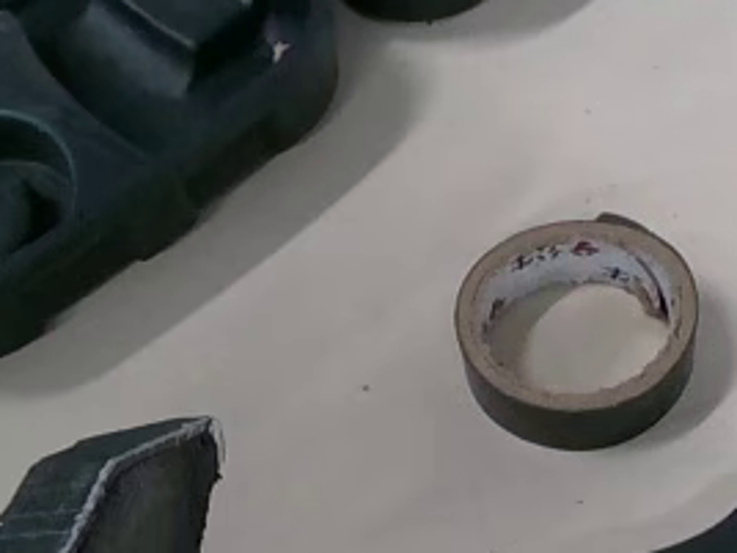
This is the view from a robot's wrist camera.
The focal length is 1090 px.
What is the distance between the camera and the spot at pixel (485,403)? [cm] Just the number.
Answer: 23.0
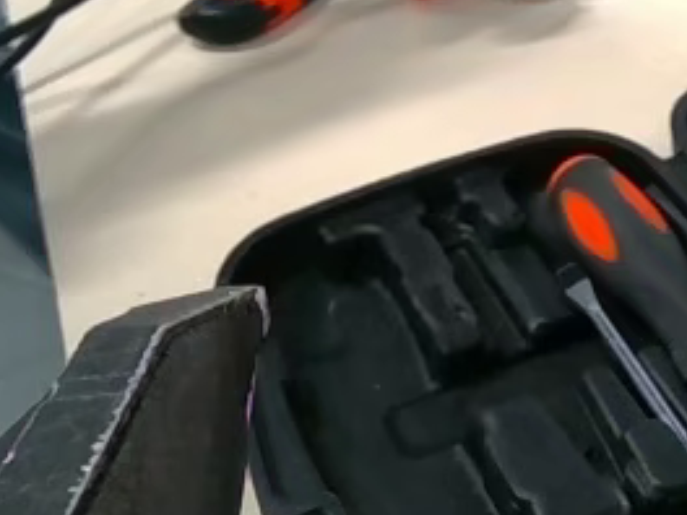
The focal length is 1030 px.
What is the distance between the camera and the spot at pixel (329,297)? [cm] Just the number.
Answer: 30.7
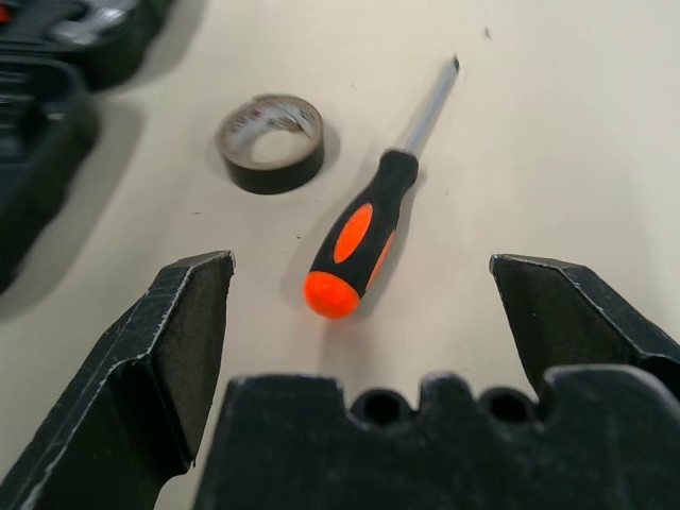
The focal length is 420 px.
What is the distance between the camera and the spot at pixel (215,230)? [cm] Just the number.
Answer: 18.3
